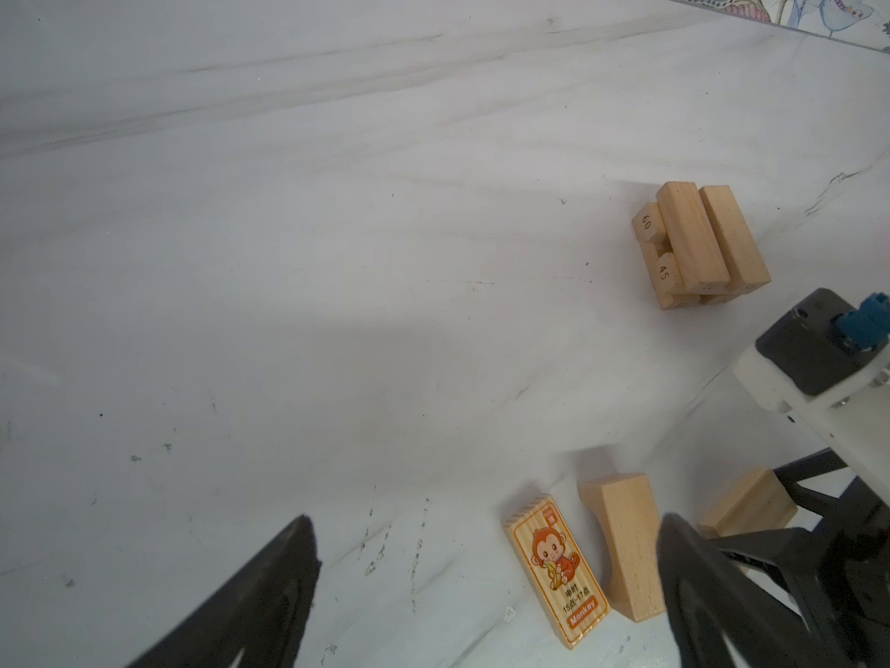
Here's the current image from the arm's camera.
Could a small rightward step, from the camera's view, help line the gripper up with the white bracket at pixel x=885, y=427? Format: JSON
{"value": "yes"}
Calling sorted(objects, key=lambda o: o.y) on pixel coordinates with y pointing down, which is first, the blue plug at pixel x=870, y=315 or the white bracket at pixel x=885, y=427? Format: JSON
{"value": "the blue plug"}
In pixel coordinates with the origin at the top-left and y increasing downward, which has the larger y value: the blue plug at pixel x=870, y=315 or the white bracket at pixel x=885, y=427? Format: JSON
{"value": "the white bracket"}
